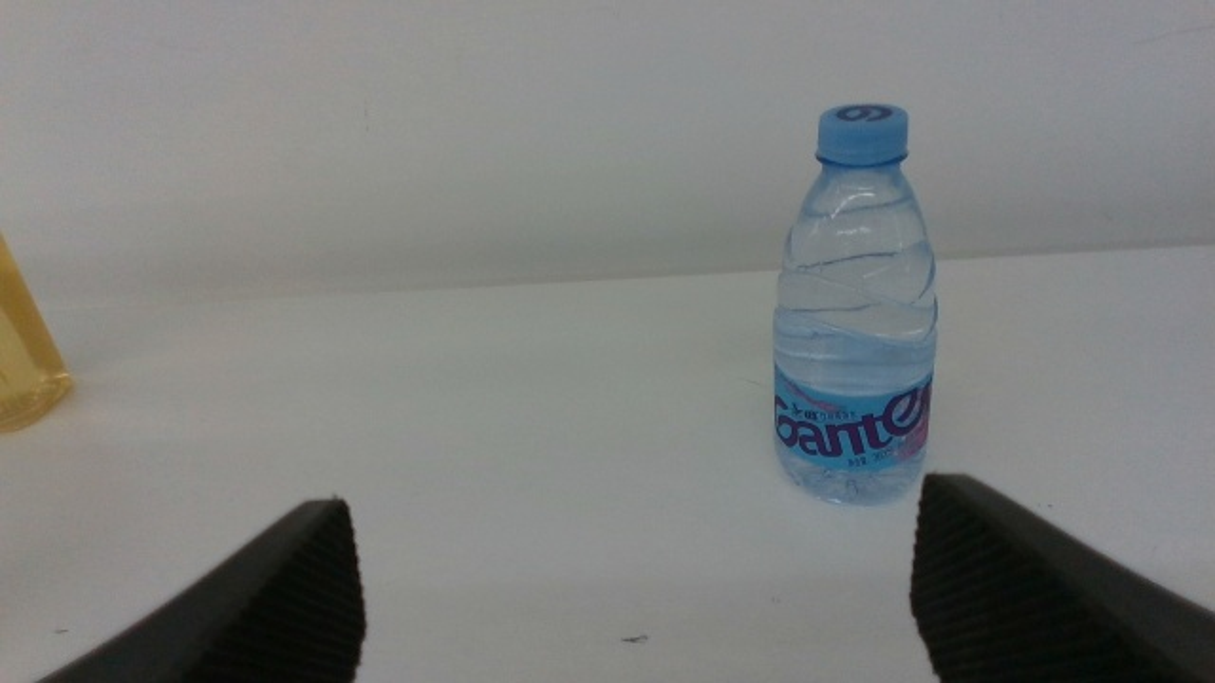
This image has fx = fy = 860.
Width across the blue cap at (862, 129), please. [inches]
1.2 in
